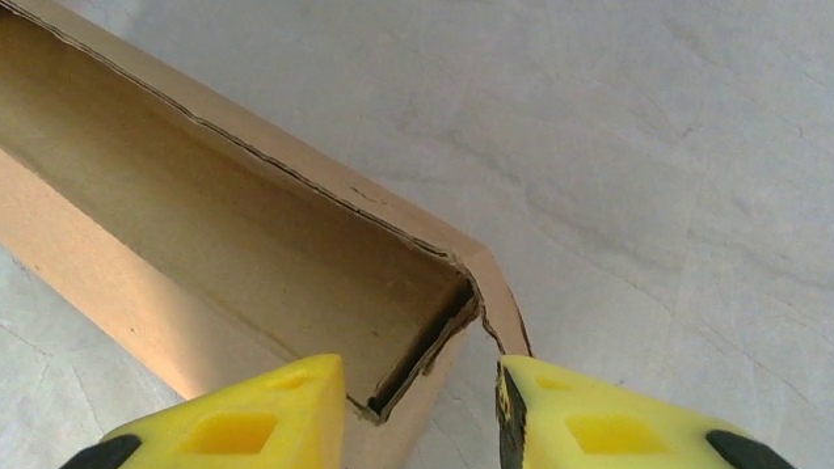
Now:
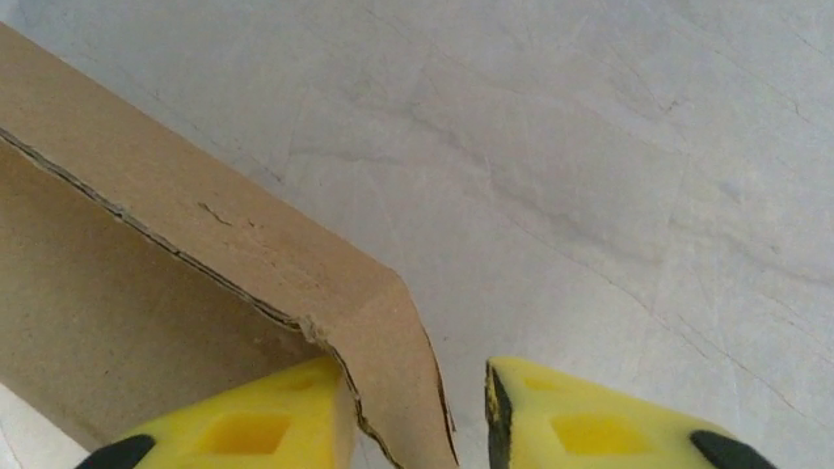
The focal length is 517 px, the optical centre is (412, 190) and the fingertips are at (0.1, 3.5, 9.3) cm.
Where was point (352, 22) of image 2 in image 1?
[399, 60]
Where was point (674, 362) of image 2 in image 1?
[696, 358]
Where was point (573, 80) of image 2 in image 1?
[597, 109]
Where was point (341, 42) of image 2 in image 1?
[390, 77]
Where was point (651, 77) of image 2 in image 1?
[667, 107]
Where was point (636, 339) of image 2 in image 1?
[660, 338]
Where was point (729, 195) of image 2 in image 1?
[742, 210]
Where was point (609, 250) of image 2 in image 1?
[633, 259]
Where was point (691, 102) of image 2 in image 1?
[705, 129]
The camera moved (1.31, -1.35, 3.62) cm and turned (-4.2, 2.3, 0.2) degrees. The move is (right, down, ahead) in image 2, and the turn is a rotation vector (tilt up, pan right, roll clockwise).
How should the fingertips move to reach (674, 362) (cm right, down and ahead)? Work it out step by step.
In image 1: (696, 358)
Lens distortion: small
With the camera's turn undone = (696, 358) rotated by (4.2, -2.3, -0.2) degrees = (665, 313)
Parallax in y = 313 - 362 = -49 px
Pixels from centre = 313 - 190 = 123 px
Depth = (focal length * move down - pixels from centre * move ahead) / parallax = (517 * (-1.35) - 123 * 3.62) / (-49) = (-697.95 - 445.26) / (-49) = -1143.21 / (-49) = 23.3 cm
Right of the camera ≈ 12.0 cm
Down from the camera ≈ 7.8 cm
Offset = (right, down, depth) - fingertips = (12.0, 7.8, 23.3) - (0.1, 3.5, 9.3) = (11.9, 4.3, 14.0) cm
Is that point where the fingertips would close? no
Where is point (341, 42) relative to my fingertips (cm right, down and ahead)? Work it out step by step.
In image 1: (390, 77)
Lens distortion: small
With the camera's turn undone = (390, 77) rotated by (4.2, -2.3, -0.2) degrees = (368, 36)
Parallax in x = 368 - 341 = 27 px
Pixels from centre = 368 - 412 = -44 px
Depth = (focal length * move right - pixels from centre * move ahead) / parallax = (517 * 1.31 - (-44) * 3.62) / 27 = (677.27 - (-159.28)) / 27 = 836.55 / 27 = 31.0 cm
Right of the camera = (x - centre x) * depth / focal length = (341 - 412) * 31.0 / 517 = -4.3 cm
Down from the camera = (y - centre y) * depth / focal length = (42 - 190) * 31.0 / 517 = -8.9 cm
Offset = (right, down, depth) - fingertips = (-4.3, -8.9, 31.0) - (0.1, 3.5, 9.3) = (-4.4, -12.4, 21.7) cm
Is that point where the fingertips would close? no
